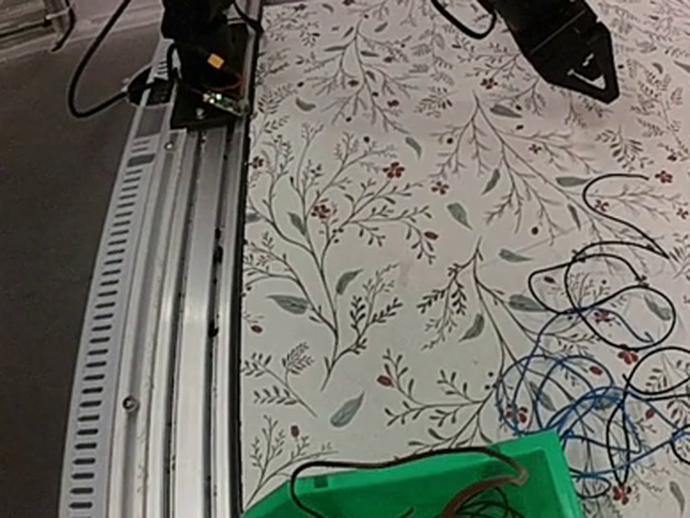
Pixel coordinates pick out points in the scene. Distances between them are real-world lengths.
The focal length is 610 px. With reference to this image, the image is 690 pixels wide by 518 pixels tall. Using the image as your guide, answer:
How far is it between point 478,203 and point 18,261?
42.2 centimetres

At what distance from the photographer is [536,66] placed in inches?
17.21

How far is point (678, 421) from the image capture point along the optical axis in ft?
1.168

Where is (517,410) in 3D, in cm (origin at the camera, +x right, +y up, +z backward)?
(11.2, -10.1, -37.9)

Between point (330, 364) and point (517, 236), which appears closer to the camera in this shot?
point (330, 364)

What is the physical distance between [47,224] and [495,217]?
0.416 metres

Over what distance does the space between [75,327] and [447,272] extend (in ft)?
0.993

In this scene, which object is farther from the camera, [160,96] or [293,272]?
[160,96]

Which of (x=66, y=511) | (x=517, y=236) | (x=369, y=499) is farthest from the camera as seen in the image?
(x=517, y=236)

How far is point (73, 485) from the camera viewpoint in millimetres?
377

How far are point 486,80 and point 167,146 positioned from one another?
1.094 ft

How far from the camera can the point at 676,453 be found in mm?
335

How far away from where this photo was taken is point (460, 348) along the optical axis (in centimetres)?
41.4

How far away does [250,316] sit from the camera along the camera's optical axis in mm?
450

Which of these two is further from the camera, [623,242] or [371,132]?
[371,132]

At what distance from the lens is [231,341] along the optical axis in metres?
0.444

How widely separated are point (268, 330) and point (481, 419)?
166 mm

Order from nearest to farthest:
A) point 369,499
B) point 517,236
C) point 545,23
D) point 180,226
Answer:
point 369,499
point 545,23
point 517,236
point 180,226

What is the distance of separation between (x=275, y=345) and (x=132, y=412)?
11.7cm

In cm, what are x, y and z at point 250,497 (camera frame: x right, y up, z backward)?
(-6.3, -15.1, -36.4)

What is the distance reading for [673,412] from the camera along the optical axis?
0.360m

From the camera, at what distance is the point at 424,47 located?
65.5cm

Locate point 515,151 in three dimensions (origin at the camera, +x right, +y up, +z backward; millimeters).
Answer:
(155, 99, -531)
